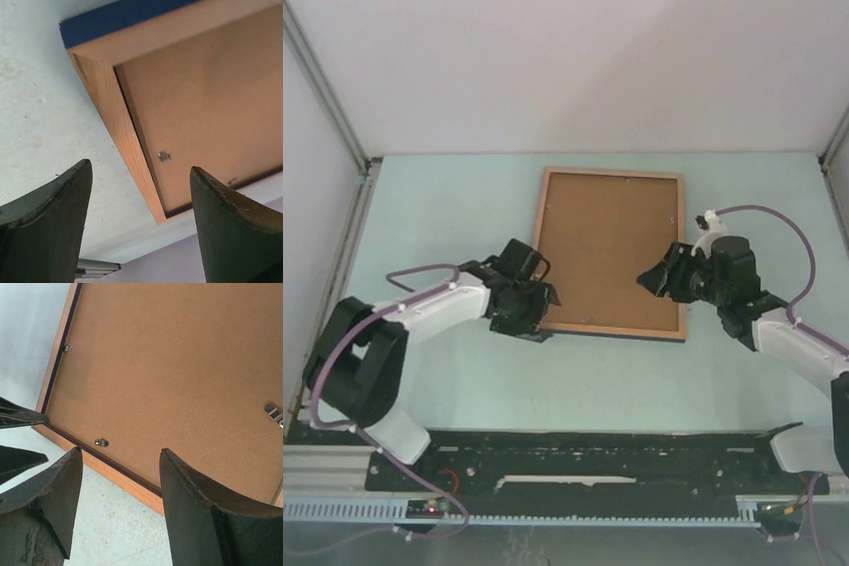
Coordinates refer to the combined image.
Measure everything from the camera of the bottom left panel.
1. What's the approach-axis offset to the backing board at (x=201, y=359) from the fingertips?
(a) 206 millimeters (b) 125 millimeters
b
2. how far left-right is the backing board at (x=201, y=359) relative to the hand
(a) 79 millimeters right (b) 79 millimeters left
a
